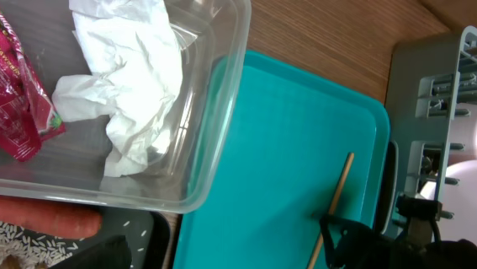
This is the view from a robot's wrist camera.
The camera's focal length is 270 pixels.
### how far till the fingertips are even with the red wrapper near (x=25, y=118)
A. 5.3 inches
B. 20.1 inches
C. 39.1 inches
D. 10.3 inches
A

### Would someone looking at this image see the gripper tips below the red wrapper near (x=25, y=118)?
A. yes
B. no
A

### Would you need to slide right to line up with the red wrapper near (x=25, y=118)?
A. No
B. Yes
A

